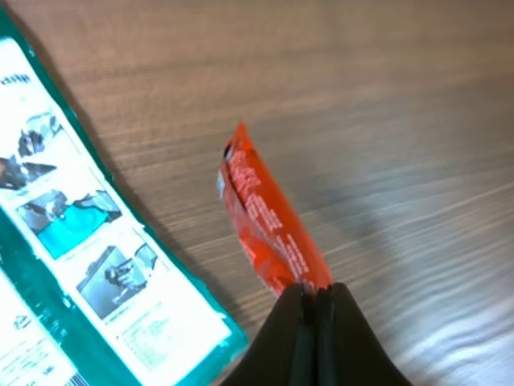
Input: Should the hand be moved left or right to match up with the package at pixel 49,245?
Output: From what I can see, left.
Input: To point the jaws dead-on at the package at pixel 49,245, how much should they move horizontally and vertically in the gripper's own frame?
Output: It's 16.5 cm left and 8.5 cm down in the gripper's frame.
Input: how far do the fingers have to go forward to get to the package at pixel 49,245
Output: Around 13.0 cm forward.
